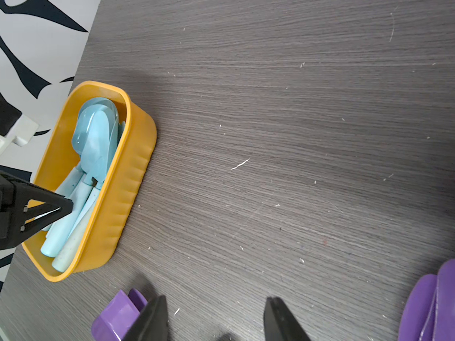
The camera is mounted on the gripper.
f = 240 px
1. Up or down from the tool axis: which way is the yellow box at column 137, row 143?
Down.
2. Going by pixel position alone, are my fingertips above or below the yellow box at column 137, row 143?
Below.
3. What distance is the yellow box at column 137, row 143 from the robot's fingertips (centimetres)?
25.7 centimetres.
